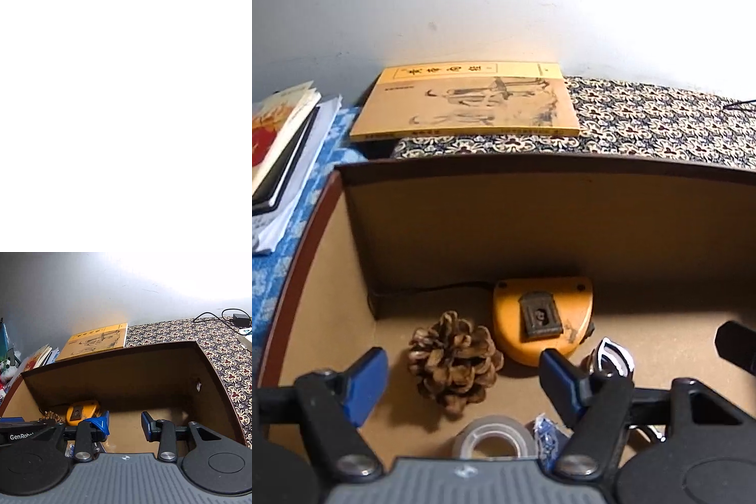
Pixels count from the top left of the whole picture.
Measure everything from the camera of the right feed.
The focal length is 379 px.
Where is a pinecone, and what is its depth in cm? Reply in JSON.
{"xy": [455, 369], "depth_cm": 18.8}
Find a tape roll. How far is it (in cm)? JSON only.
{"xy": [491, 437], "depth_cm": 19.1}
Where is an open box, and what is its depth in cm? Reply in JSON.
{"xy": [558, 211], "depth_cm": 19.6}
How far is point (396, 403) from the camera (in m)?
0.209
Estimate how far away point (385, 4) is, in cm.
41.0
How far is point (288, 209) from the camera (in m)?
0.342
